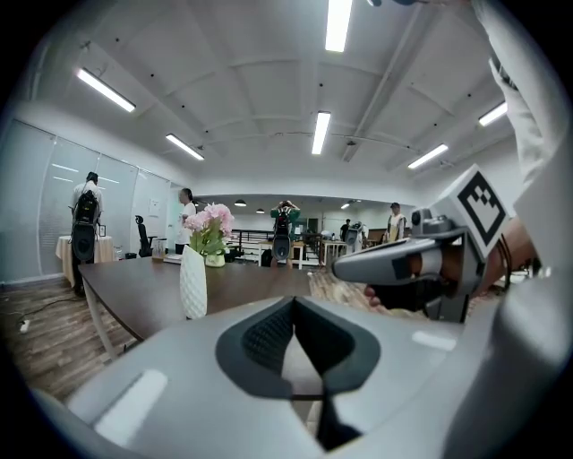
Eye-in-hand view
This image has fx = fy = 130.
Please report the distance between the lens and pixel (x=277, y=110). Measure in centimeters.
Approximately 248.6 cm.
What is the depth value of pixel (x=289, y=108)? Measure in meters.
2.391 m or so.
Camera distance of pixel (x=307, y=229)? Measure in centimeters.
Roughly 505.0 cm from the viewpoint.
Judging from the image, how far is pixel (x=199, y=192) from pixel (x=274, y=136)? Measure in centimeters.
~312.4 cm
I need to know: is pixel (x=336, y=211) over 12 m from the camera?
No.
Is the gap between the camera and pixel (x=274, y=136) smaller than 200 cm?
No.
